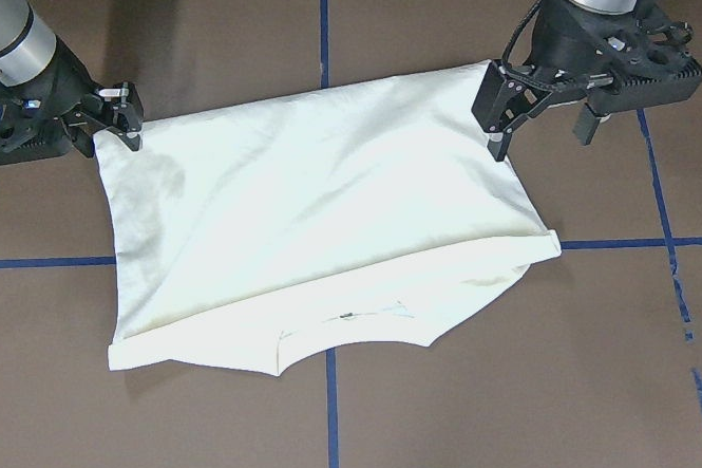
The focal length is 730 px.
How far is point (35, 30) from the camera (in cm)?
65.7
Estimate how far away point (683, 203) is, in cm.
88.1
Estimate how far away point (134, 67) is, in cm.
92.3
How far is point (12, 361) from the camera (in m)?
0.769
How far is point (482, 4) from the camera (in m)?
0.987
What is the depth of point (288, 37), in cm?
95.6
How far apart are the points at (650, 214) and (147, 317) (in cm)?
59.0
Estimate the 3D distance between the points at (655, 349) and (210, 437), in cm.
48.8
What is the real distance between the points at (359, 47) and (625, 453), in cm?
56.8
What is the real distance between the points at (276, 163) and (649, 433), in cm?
50.3
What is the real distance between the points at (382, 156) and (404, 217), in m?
0.076
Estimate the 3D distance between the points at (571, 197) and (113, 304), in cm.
54.0
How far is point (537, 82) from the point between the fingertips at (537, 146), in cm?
9.8
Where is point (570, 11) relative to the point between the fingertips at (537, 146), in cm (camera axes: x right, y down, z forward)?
-0.7, -9.8, -14.1
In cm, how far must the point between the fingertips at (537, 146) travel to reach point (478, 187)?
17.6
